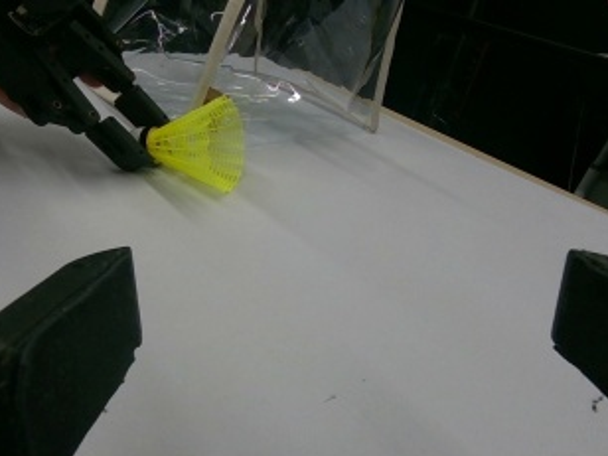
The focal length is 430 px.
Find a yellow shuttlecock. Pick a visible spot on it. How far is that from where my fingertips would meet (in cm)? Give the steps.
Where the fingertips would meet: at (343, 261), depth ≈ 11.2 cm
Yellow shuttlecock: at (194, 145), depth ≈ 28.2 cm
Ahead = object depth - fingertip depth = 28.2 - 11.2 = 17.0 cm
Right of the fingertips ≈ -8.4 cm
Down from the fingertips ≈ -6.7 cm
Straight-line distance = sqrt(ahead^2 + right^2 + down^2) = sqrt(17.0^2 + (-8.4)^2 + (-6.7)^2) = 20.1 cm
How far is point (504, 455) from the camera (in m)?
0.170
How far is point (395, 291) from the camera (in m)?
0.246
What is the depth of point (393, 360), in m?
0.201
